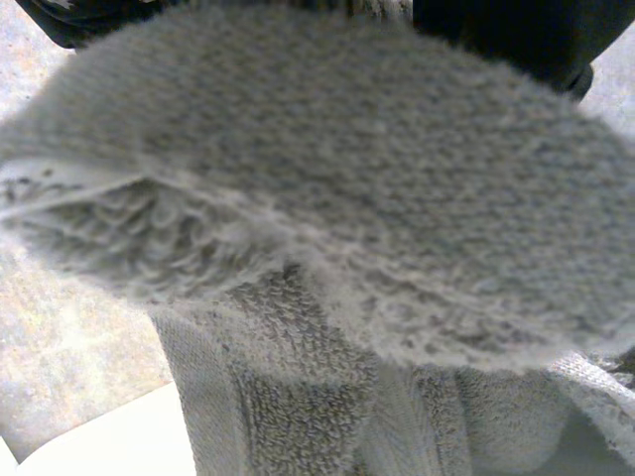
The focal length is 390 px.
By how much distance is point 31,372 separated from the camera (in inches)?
23.26

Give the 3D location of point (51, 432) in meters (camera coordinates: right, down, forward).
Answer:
(-0.422, 0.303, 0.610)

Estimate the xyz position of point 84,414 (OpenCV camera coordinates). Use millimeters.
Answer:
(-377, 279, 622)

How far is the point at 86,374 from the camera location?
0.616m

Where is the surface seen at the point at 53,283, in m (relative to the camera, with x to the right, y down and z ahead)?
(-0.402, 0.063, 0.585)

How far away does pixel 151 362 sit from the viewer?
0.644 meters

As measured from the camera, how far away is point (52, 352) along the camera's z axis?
0.597 metres

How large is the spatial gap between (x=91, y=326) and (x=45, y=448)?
195 millimetres

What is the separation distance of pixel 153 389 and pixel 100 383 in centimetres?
8.1

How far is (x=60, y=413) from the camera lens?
24.04 inches

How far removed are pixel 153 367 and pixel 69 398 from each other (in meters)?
0.130

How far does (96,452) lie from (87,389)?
0.400 feet

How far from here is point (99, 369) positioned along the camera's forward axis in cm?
62.1

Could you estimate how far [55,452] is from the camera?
0.569 metres

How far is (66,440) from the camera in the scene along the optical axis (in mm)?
592

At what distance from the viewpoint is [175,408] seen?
0.572 metres

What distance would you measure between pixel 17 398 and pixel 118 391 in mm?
139
